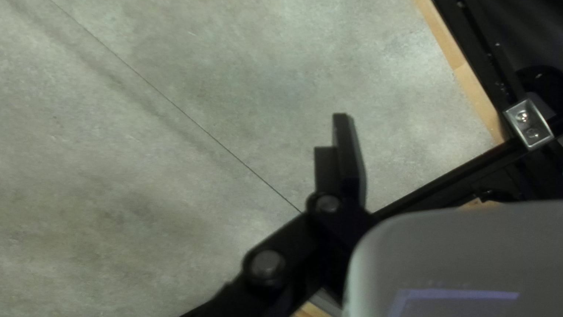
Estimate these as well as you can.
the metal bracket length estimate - 34 millimeters
